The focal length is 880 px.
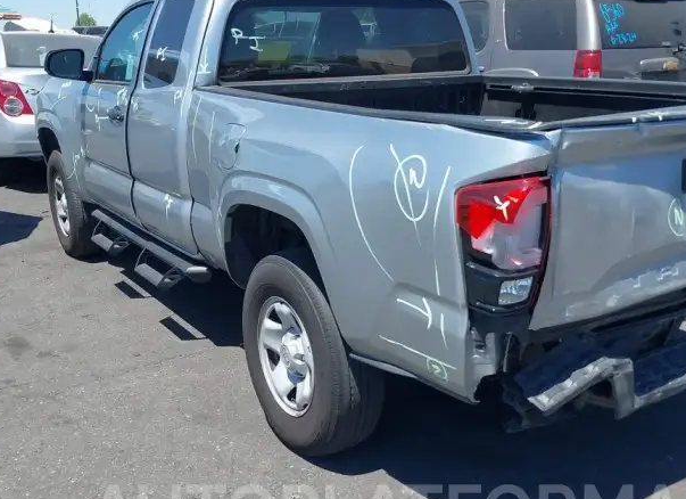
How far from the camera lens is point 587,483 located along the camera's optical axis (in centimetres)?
347

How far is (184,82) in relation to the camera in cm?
440

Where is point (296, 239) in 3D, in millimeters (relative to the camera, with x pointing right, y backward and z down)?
(-205, -3880, -43)

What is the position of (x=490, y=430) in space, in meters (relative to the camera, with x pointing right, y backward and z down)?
(0.67, -3.96, 0.81)

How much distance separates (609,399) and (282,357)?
4.68 ft

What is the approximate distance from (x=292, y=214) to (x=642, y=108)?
1.96m

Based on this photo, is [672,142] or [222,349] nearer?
[672,142]

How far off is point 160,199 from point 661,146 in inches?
111

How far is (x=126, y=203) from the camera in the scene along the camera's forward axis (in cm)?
527

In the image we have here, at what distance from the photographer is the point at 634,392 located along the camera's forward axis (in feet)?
9.40

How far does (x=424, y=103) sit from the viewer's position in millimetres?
5036

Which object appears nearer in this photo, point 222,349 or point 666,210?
point 666,210

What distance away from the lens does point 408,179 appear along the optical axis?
2.82 metres

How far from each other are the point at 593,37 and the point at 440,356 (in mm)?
6124

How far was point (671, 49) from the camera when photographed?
8.51 meters

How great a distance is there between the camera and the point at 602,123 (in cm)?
266

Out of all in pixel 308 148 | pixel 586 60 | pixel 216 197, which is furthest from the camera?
pixel 586 60

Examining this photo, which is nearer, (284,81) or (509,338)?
(509,338)

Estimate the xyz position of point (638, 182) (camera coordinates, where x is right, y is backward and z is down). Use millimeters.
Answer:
(951, -2770, -214)

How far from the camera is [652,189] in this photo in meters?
2.81

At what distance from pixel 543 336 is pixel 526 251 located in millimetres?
328

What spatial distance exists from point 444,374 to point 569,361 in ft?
1.32

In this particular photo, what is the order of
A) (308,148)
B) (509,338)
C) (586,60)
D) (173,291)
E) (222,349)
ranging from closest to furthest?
(509,338), (308,148), (222,349), (173,291), (586,60)
